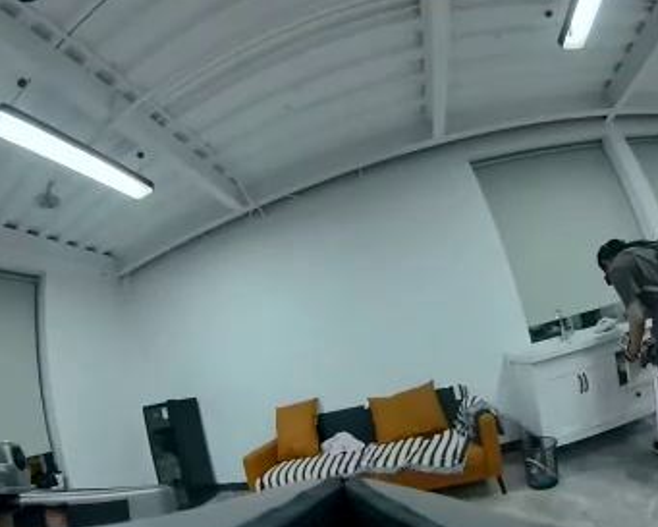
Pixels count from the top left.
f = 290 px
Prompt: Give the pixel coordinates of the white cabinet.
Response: (583, 390)

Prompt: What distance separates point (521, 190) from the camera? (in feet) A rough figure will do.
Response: 8

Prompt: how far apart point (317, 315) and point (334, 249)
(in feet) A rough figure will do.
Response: 2

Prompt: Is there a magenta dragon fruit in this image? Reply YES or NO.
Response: NO

